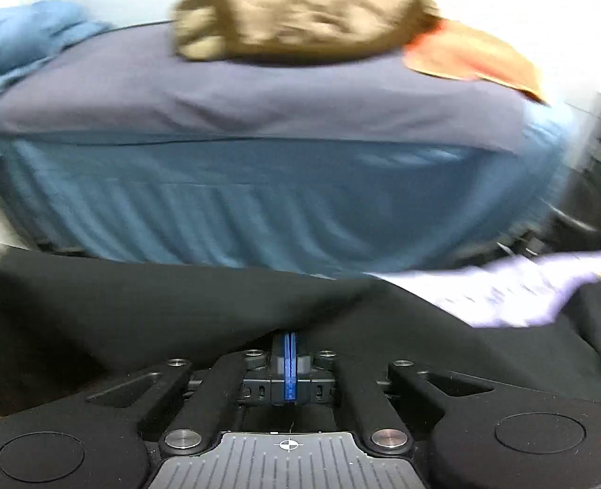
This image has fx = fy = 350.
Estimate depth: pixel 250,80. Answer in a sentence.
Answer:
The distance from the camera to pixel 250,80 is 566 mm.
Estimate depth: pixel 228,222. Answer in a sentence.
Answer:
The distance from the camera to pixel 228,222 is 761 mm.
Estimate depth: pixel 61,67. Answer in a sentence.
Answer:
The distance from the camera to pixel 61,67 is 788 mm.
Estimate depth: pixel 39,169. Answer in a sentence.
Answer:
The distance from the camera to pixel 39,169 is 750 mm.
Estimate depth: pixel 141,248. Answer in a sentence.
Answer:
The distance from the camera to pixel 141,248 is 908 mm.
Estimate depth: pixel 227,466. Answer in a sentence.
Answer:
The distance from the camera to pixel 227,466 is 53 mm.
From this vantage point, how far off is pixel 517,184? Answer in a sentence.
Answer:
Pixel 517,184 lies at roughly 538 mm from the camera.
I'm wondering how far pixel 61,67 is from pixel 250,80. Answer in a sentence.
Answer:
In the real scene, pixel 250,80 and pixel 61,67 are separated by 721 mm, point to point.
